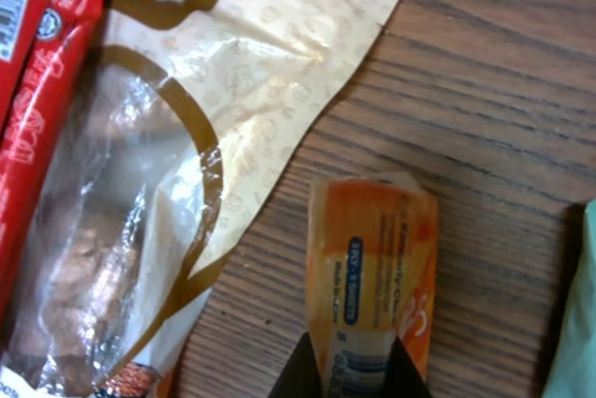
### Which direction, right or left, do you sweep the barcode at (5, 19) to get it closer to the gripper, as the camera sees it? Answer in JSON.
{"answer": "right"}

### If you stood behind the camera looking the way it points, which hand would be on the side of the barcode: right or left? Answer in JSON.
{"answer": "left"}

